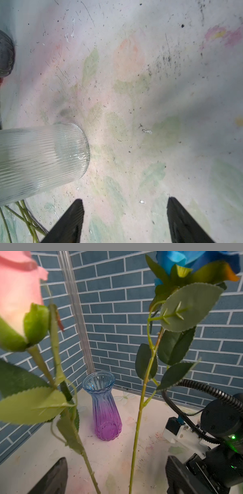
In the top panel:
Prompt: Which is further into the scene, the point at 13,71 or the point at 153,220?
Response: the point at 13,71

Prompt: Which is further into the scene, the point at 58,211 or the point at 161,184?
Response: the point at 58,211

Prompt: Which is further into the scene, the point at 148,233 or the point at 223,108?
Response: the point at 148,233

